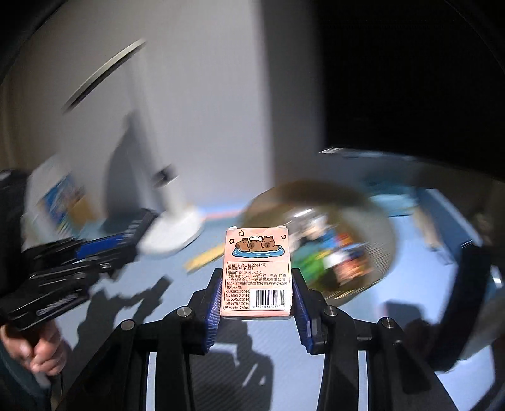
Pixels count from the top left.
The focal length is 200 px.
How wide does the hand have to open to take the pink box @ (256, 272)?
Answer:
Somewhere near 4.1 cm.
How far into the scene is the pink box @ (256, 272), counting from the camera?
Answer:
Approximately 11.1 cm.
